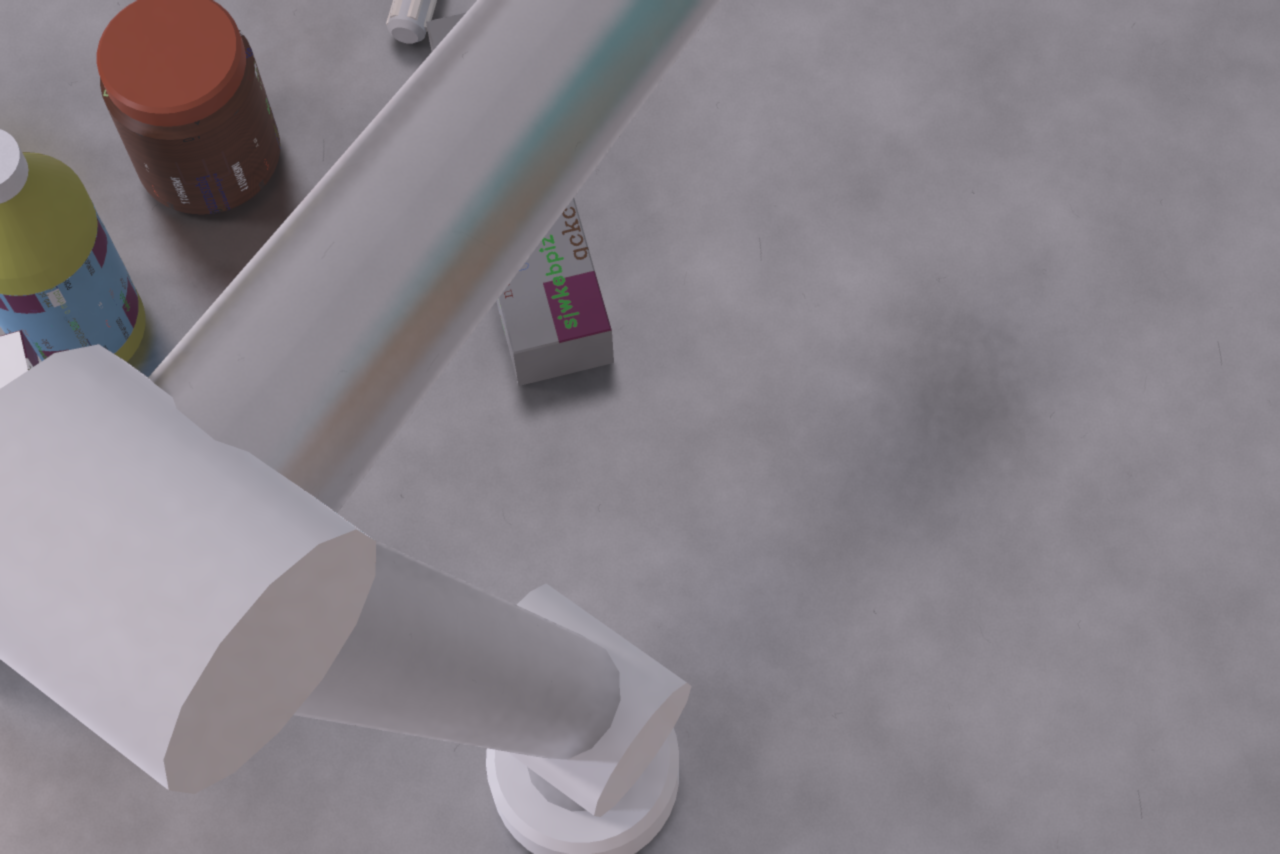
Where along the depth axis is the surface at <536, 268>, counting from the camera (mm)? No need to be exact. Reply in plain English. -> 1002 millimeters, roughly.
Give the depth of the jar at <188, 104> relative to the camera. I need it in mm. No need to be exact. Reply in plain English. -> Depth: 972 millimeters.
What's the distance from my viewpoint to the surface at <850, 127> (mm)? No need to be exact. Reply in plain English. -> 1072 millimeters from the camera.
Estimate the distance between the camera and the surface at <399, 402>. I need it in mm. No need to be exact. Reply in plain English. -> Looks like 459 millimeters.
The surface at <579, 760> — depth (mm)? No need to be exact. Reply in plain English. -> That's 801 millimeters.
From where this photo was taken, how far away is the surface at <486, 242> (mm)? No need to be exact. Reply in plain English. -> Estimated at 479 millimeters.
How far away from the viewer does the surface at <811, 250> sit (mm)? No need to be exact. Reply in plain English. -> Estimated at 1044 millimeters.
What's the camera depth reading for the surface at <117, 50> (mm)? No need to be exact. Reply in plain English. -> About 984 millimeters from the camera.
